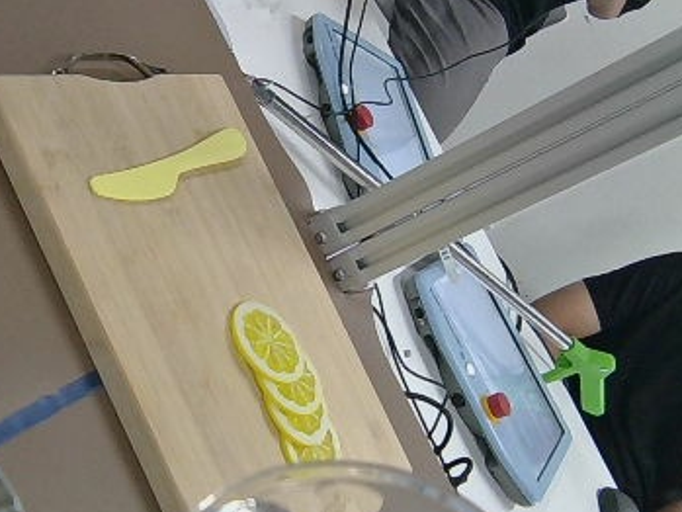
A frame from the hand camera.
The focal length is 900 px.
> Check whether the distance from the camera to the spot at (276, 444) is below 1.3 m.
yep
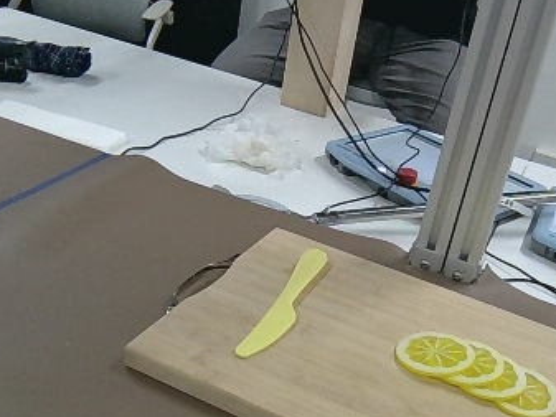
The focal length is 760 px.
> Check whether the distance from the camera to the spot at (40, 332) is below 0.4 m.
nope
